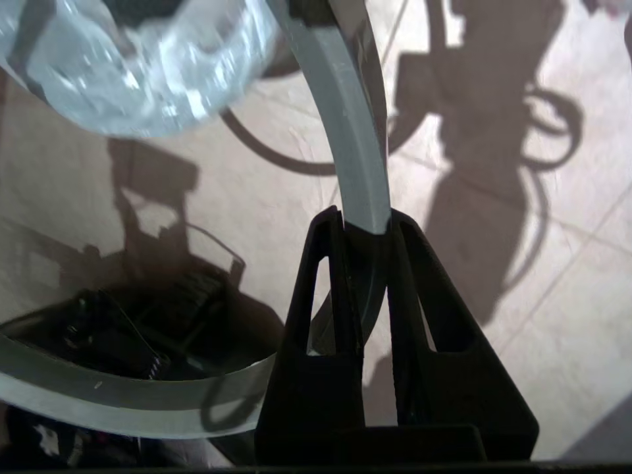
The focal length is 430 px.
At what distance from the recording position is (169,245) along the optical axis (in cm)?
69.9

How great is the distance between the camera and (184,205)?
65.3cm

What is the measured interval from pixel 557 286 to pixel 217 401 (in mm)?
485

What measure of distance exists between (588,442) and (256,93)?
0.690 meters

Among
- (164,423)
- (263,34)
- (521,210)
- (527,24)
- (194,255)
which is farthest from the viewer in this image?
(194,255)

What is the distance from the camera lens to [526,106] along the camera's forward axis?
1.447 ft

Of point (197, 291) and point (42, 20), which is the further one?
point (197, 291)

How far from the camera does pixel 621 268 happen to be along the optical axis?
0.485 meters

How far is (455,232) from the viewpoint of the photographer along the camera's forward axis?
532mm

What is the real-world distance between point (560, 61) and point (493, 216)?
0.180 meters

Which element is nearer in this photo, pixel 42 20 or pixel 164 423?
pixel 164 423

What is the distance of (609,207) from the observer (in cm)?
45.9

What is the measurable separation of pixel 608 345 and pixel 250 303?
1.698ft

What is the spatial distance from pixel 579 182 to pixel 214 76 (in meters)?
0.409

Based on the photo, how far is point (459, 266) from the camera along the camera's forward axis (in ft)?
1.809

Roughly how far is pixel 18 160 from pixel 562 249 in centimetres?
84.1

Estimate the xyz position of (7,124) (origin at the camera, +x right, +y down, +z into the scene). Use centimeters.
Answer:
(-49.6, -18.1, 69.4)

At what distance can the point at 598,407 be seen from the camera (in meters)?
0.580

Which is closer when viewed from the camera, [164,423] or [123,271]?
[164,423]

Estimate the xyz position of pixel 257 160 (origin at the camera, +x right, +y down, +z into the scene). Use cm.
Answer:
(-7.9, -10.4, 57.6)

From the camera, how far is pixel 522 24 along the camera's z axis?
0.409 metres

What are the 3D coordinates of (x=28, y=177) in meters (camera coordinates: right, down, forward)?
(-0.488, -0.101, 0.733)

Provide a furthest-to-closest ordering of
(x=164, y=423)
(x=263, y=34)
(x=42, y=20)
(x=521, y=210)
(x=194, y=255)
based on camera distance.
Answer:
(x=194, y=255) → (x=521, y=210) → (x=42, y=20) → (x=263, y=34) → (x=164, y=423)
